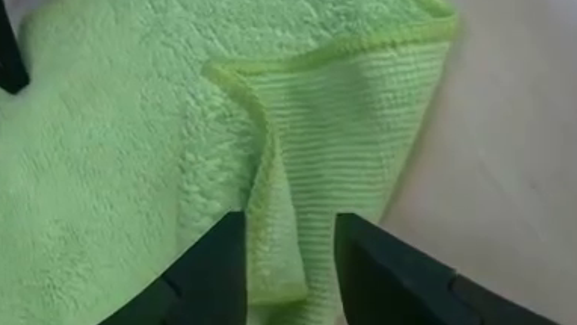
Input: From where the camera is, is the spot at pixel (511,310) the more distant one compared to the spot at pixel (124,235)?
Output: no
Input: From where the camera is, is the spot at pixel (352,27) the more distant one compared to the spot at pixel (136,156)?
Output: no
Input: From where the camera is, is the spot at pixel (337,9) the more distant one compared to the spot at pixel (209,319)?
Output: yes
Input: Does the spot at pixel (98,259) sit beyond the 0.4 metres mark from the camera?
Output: no
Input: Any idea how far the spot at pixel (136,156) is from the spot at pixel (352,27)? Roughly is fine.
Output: The straight-line distance between the spot at pixel (136,156) and the spot at pixel (352,27) is 0.09 metres.
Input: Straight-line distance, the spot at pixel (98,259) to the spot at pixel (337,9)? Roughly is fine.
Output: The actual distance between the spot at pixel (98,259) and the spot at pixel (337,9) is close to 0.12 metres.
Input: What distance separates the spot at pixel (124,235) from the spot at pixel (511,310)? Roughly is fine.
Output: The Euclidean distance from the spot at pixel (124,235) to the spot at pixel (511,310) measures 0.13 metres.
